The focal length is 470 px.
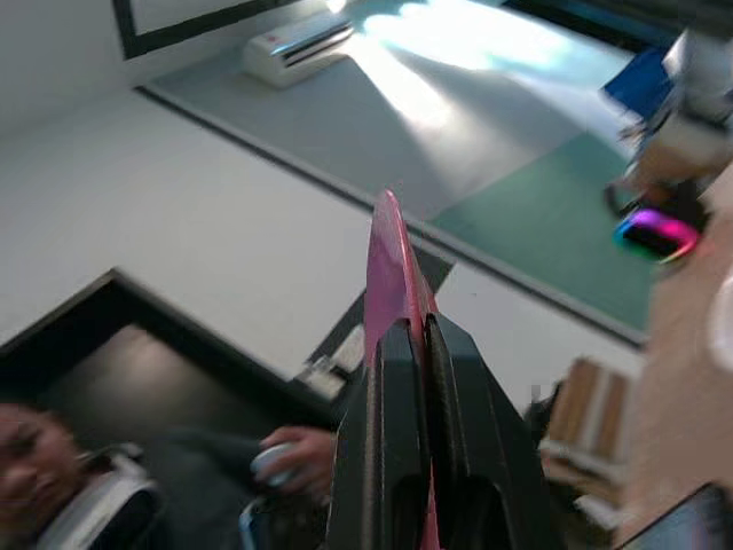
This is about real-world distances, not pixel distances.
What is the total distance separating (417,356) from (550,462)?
94.4 centimetres

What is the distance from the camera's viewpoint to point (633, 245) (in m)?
0.58

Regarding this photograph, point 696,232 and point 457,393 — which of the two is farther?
point 696,232

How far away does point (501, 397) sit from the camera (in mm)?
75

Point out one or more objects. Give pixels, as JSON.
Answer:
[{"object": "person", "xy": [69, 480]}]

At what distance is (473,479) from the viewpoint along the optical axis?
0.06 meters

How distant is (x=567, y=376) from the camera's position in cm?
100.8

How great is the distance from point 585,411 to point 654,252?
0.49 meters

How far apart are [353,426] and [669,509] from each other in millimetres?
363

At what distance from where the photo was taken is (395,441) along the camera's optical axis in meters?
0.07

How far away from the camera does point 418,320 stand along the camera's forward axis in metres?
0.10

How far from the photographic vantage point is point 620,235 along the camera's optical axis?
0.59 meters

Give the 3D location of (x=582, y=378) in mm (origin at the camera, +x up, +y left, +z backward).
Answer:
(-236, -462, -985)

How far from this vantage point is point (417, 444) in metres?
0.07

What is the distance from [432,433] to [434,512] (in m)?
0.01

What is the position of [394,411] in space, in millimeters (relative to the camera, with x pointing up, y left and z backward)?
(-22, -4, -71)
